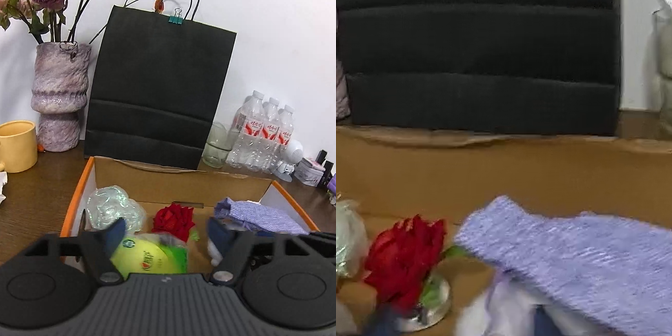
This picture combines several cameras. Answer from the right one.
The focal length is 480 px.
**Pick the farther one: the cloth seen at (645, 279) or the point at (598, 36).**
point at (598, 36)

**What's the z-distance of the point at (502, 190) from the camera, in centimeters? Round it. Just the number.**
30

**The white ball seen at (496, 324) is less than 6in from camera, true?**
nope

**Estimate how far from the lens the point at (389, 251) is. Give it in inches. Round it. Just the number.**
9

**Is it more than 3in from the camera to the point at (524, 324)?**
yep

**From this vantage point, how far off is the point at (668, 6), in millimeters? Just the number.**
438

